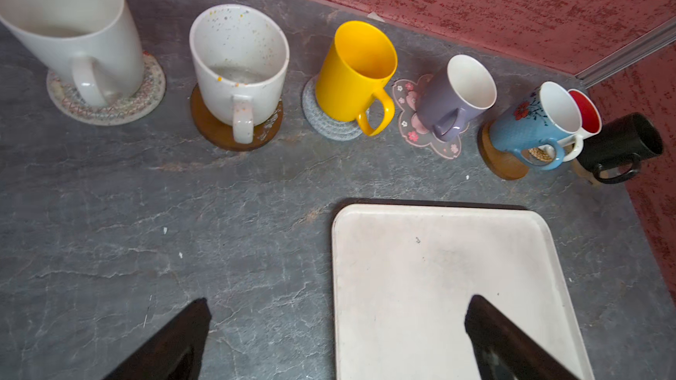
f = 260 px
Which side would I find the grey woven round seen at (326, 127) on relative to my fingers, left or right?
left
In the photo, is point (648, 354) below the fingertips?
yes
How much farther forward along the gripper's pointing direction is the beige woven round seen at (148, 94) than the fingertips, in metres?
0.24
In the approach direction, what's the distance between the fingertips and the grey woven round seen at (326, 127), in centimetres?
29
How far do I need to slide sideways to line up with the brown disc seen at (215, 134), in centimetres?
left: 14
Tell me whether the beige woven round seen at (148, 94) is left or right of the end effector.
left
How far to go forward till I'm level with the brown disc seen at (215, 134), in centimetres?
23
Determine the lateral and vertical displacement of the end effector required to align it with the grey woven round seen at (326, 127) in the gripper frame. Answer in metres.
left: 0.01 / down: 0.04
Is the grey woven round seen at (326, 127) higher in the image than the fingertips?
yes
